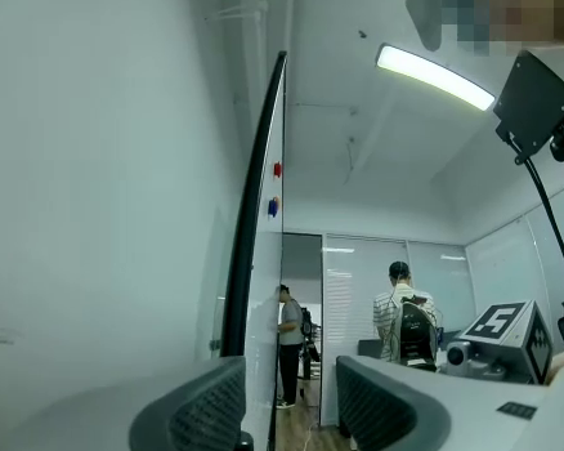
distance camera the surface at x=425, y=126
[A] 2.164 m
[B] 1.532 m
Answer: [A] 2.164 m
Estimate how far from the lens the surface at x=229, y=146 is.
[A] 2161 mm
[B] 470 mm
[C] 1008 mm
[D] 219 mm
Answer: [A] 2161 mm
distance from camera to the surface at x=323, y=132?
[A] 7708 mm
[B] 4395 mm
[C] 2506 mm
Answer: [C] 2506 mm
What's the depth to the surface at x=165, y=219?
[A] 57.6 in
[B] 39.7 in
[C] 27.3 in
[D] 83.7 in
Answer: [B] 39.7 in
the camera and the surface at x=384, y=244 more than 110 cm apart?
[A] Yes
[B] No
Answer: [A] Yes
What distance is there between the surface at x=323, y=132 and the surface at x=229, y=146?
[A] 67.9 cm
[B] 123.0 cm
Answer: [B] 123.0 cm
